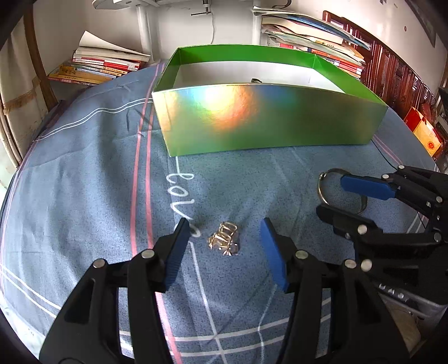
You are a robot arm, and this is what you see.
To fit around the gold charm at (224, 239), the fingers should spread 0.021 m.
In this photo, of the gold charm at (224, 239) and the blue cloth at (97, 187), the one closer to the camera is the gold charm.
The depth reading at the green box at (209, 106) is 0.128 m.
